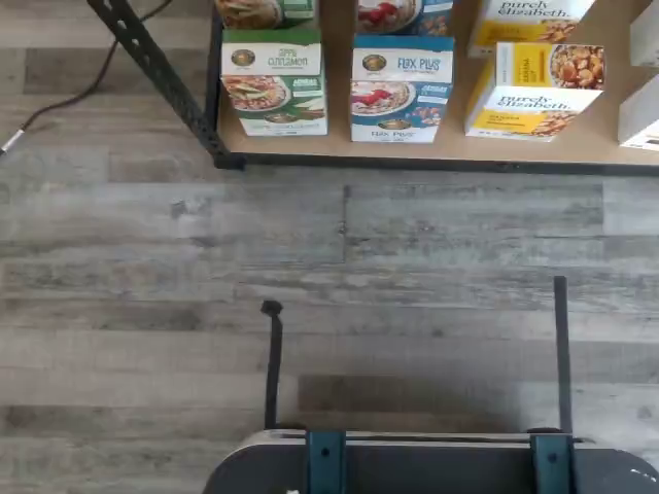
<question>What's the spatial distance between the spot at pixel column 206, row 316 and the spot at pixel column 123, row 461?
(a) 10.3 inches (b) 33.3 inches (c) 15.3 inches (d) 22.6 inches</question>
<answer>(a) 10.3 inches</answer>
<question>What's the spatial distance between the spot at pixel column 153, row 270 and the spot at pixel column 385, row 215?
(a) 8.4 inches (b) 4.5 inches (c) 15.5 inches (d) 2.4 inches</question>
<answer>(c) 15.5 inches</answer>
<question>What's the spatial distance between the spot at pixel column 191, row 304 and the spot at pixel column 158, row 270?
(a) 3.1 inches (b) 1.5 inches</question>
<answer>(a) 3.1 inches</answer>
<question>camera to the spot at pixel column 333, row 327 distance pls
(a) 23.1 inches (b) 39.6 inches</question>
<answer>(b) 39.6 inches</answer>
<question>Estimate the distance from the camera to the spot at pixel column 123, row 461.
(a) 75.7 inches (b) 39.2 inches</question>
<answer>(b) 39.2 inches</answer>
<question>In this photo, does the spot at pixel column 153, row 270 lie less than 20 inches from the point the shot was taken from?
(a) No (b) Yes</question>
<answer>(a) No</answer>
